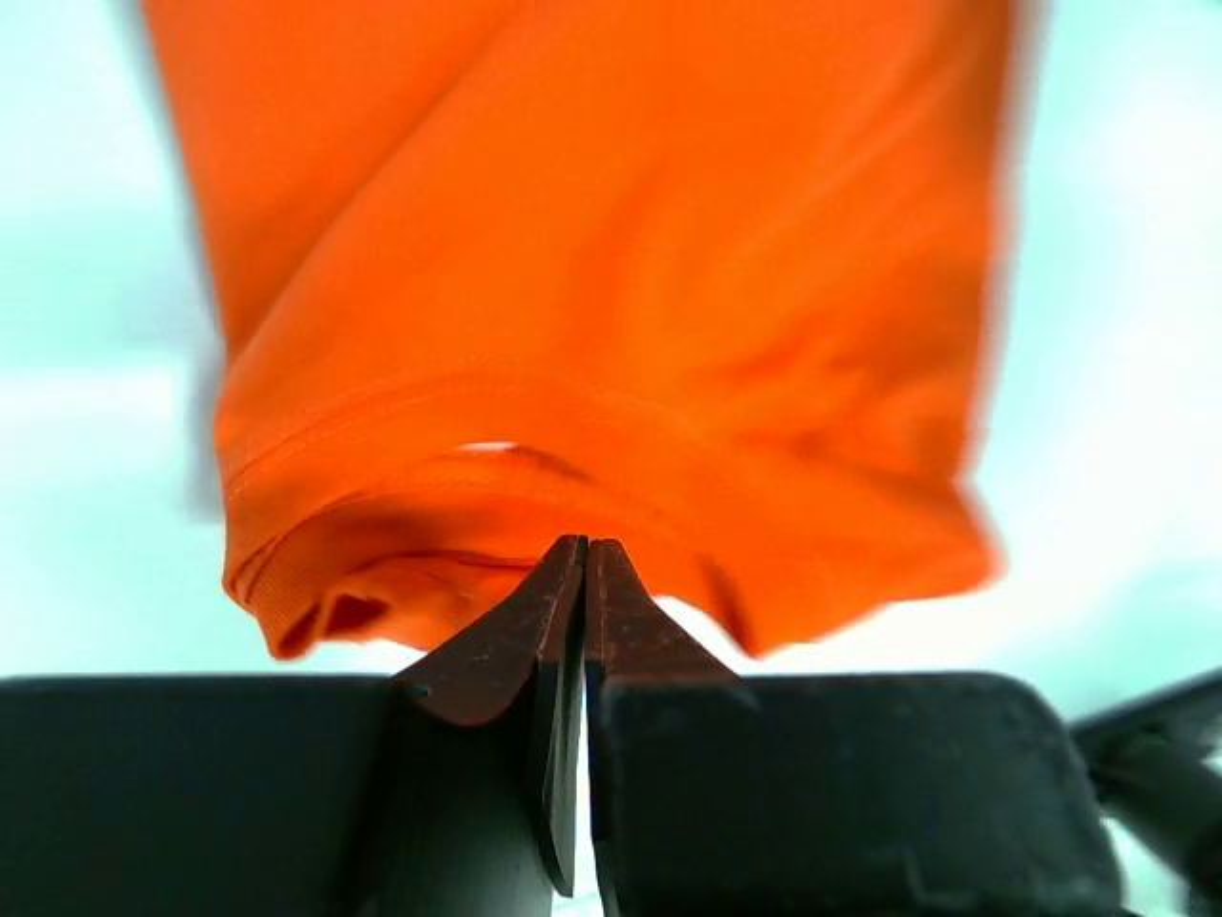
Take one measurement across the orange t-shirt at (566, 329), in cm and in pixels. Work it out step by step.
Physical size ≈ 20.1 cm
Edges: (224, 329), (982, 329)
Size in pixels = 982 - 224 = 758 px
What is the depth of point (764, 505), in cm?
20.0
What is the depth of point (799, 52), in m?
0.17
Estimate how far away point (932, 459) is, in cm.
21.9
